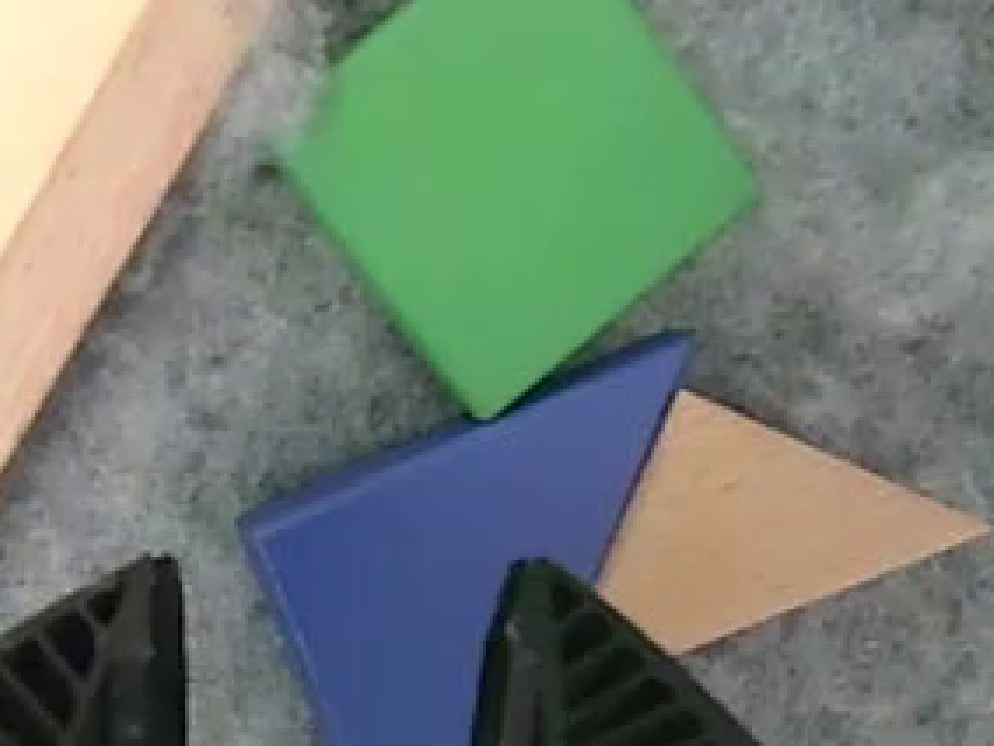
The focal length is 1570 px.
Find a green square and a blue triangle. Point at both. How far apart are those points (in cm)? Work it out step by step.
Green square: at (516, 159), depth ≈ 15.1 cm
Blue triangle: at (383, 562), depth ≈ 15.3 cm
Offset in the image plane ≈ 4.1 cm
Depth offset = 15.3 - 15.1 = 0.2 cm
Distance = sqrt(offset in the image plane^2 + depth offset^2) = sqrt(4.1^2 + 0.2^2) = 4.1 cm
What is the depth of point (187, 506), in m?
0.159
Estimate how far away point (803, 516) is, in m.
0.157
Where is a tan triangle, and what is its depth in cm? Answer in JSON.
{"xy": [747, 527], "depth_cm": 15.6}
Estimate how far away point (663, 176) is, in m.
0.153
